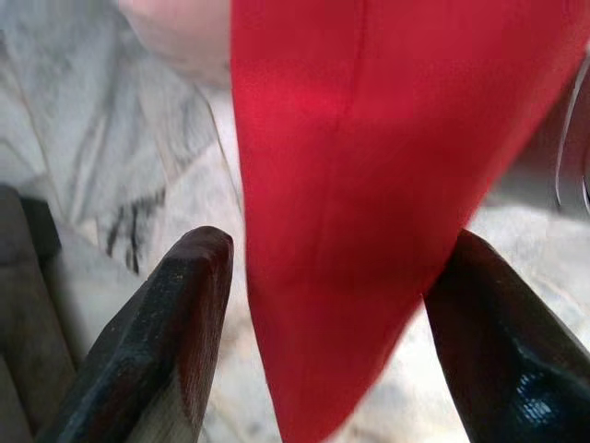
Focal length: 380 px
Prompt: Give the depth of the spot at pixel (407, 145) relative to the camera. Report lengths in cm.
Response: About 6.6 centimeters.

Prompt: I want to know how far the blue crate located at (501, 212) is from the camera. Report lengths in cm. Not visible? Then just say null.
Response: null

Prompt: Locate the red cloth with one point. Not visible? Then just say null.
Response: (369, 184)

